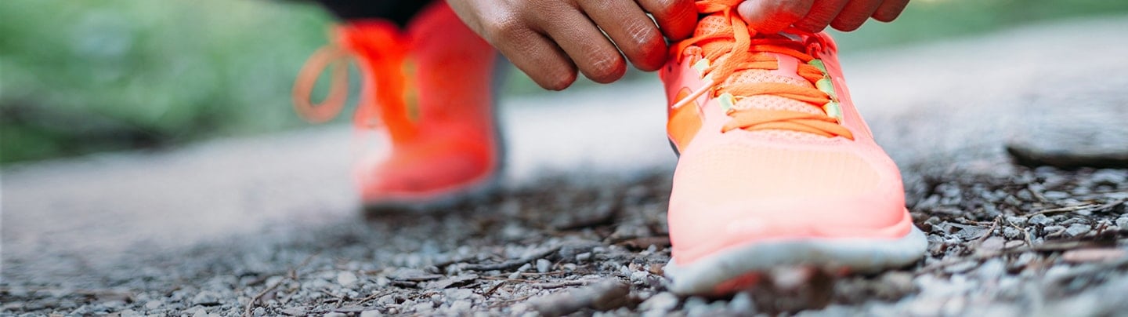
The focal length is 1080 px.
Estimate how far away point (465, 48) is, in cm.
70.7
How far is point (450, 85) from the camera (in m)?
0.712
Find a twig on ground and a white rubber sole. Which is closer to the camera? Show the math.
Twig on ground: pixel (511, 260), depth ≈ 48.2 cm
White rubber sole: pixel (795, 257), depth ≈ 35.4 cm
Comparison: 35.4 < 48.2
Answer: white rubber sole
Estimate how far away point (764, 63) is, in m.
0.441
